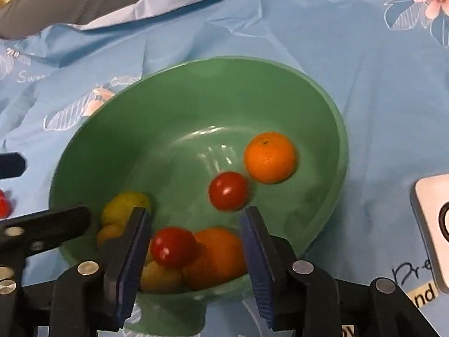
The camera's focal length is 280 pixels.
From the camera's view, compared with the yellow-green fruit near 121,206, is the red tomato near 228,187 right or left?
Right

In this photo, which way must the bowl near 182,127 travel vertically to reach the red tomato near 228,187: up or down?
Down

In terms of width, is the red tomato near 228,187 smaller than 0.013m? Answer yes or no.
No

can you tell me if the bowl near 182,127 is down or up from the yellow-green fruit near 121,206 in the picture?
Up

